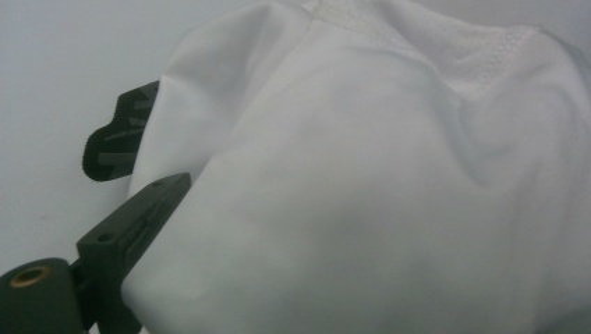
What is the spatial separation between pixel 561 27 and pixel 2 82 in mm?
367

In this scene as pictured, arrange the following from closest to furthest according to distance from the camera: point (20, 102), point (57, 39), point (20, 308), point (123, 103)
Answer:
point (20, 308) → point (123, 103) → point (20, 102) → point (57, 39)

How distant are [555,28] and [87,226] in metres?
0.33

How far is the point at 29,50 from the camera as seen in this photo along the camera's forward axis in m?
0.17

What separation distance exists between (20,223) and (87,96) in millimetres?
70

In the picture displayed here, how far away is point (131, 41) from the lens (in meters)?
0.18

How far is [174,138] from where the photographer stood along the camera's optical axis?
0.11 m

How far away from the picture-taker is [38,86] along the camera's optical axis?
159mm

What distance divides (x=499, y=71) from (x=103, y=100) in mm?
220

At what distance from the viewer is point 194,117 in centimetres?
11.4

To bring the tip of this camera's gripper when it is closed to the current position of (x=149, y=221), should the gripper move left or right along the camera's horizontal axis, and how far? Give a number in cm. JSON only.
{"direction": "left", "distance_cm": 4.2}

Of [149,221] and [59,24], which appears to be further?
[59,24]

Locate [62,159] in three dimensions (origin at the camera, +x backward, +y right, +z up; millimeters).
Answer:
(-140, -109, 4)

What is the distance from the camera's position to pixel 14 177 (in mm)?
134

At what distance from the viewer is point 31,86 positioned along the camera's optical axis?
15.8cm

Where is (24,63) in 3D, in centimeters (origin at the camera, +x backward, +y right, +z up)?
(-16.5, -14.9, 5.7)

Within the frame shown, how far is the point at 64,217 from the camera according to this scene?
0.418 ft

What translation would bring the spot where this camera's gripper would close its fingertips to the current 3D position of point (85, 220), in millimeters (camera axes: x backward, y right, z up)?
(-14, -99, -15)

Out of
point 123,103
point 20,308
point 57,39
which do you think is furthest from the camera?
point 57,39

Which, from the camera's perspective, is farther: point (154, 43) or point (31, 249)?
point (154, 43)

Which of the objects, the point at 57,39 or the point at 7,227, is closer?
the point at 7,227

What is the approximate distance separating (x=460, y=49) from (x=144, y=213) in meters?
0.19

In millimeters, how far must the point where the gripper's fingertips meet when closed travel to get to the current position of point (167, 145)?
57

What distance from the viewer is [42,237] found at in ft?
0.40

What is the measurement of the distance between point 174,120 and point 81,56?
11.0cm

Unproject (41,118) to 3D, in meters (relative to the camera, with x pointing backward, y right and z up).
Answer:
(-0.150, -0.127, 0.024)

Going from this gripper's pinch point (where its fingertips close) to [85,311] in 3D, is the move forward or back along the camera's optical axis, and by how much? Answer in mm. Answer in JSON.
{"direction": "back", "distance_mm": 58}
